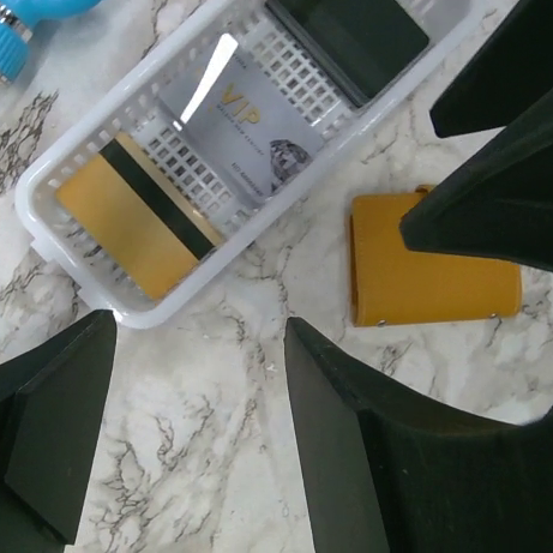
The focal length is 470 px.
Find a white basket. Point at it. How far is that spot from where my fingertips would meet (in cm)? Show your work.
Where the fingertips would meet: pixel (195, 330), depth ≈ 14.9 cm
White basket: pixel (445, 4), depth ≈ 28.2 cm
Ahead = object depth - fingertip depth = 28.2 - 14.9 = 13.3 cm
Right of the fingertips ≈ 14.6 cm
Down from the fingertips ≈ -18.0 cm
Total distance = √(ahead² + right² + down²) = √(13.3² + 14.6² + (-18.0)²) = 26.7 cm
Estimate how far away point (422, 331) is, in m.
0.301
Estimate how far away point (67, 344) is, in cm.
11.2
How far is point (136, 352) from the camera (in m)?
0.289
